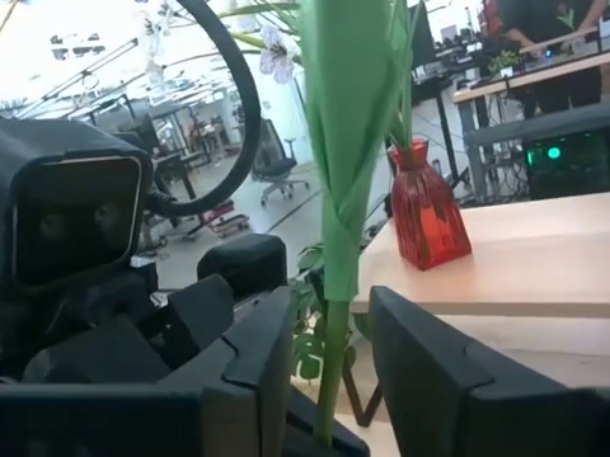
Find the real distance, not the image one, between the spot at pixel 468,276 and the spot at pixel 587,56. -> 275.4 cm
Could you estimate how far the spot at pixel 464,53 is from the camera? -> 304.8 cm
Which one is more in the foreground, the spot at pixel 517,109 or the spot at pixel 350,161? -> the spot at pixel 350,161
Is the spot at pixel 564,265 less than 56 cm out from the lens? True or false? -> true
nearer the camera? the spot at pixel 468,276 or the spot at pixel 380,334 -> the spot at pixel 380,334
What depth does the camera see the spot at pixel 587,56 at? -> 241.3 cm
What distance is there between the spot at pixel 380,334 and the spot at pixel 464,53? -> 342.8 cm
